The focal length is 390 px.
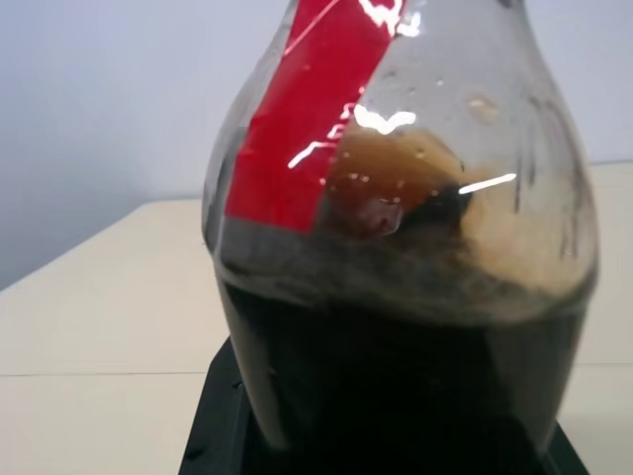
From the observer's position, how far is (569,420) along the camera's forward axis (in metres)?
0.173

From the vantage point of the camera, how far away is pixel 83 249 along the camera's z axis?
1.628ft

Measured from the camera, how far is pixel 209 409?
0.074m

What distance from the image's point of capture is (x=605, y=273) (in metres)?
0.266

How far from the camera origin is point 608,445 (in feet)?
0.521

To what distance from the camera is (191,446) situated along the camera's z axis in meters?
0.072

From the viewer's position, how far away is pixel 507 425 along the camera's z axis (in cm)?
8.4
